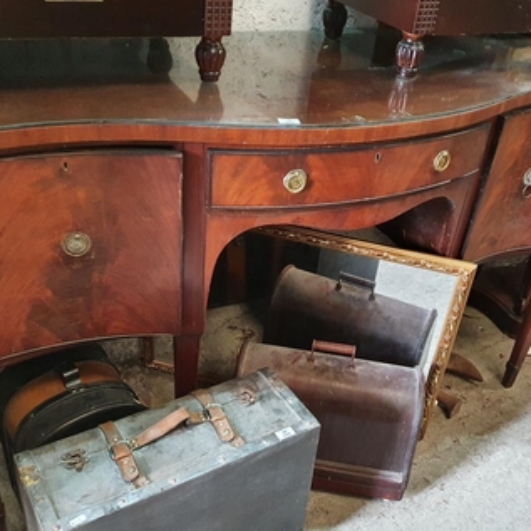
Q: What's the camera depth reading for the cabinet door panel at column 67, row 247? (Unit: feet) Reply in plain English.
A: Seen from the camera, the cabinet door panel at column 67, row 247 lies at a depth of 6.0 ft.
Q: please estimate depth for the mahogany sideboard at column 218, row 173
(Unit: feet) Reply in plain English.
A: Judging by eye, the mahogany sideboard at column 218, row 173 is 6.0 ft from the camera.
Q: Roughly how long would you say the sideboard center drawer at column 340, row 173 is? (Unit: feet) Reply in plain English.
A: Measured end to end, the sideboard center drawer at column 340, row 173 is approximately 1.7 ft.
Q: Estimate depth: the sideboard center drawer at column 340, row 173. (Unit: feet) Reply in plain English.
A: The sideboard center drawer at column 340, row 173 lies at roughly 6.3 ft from the camera.
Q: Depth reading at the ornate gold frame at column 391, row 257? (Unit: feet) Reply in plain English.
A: From the viewpoint of this photo, the ornate gold frame at column 391, row 257 is 7.4 ft away.
